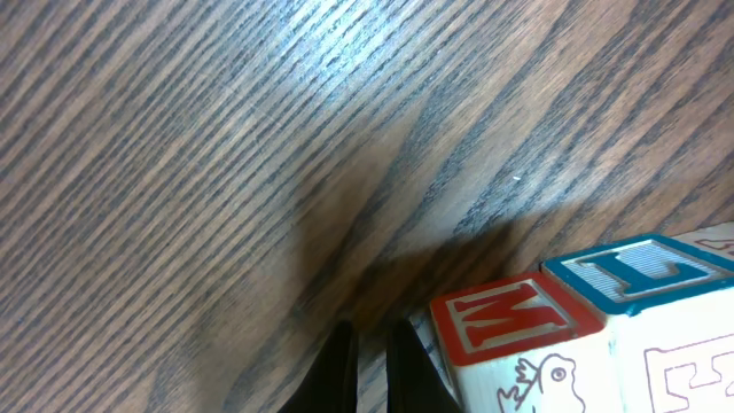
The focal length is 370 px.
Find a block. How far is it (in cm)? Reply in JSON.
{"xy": [523, 337], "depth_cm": 7.1}
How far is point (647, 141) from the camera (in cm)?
8.9
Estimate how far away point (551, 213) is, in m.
0.09
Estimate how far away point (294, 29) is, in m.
0.09
